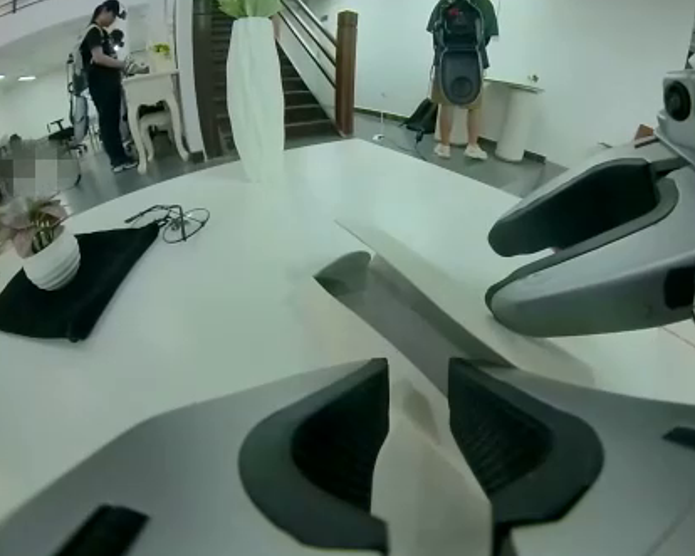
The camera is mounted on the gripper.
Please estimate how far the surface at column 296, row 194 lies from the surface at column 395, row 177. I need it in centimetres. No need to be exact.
15 centimetres

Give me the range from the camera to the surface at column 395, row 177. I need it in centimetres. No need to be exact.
36 centimetres

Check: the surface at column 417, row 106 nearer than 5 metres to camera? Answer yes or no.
Yes

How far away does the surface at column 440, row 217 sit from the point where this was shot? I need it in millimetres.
268 millimetres

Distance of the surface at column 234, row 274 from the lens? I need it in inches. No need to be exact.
9 inches

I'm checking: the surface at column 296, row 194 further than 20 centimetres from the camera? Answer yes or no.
Yes

